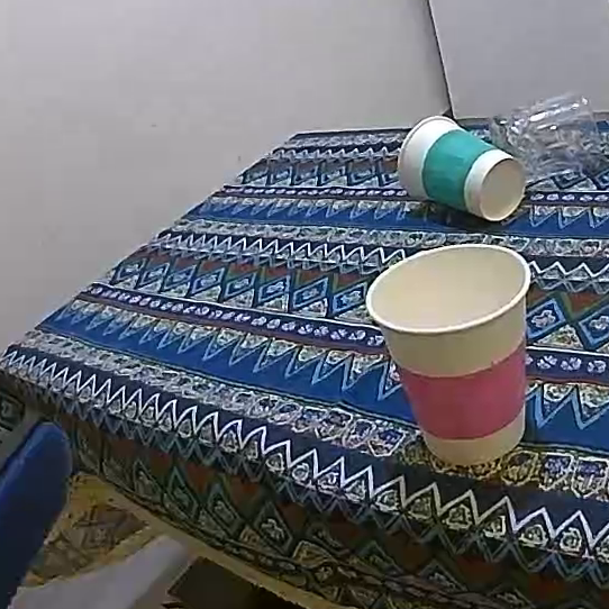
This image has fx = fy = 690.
Could you tell me the width of the pink-banded paper cup near (476,387) in cm? Use a full sentence.
Measured across, the pink-banded paper cup near (476,387) comes to 6.0cm.

How long is the pink-banded paper cup near (476,387) in actual size in cm? Use a full sentence.
The longest measurement of the pink-banded paper cup near (476,387) is around 10.9cm.

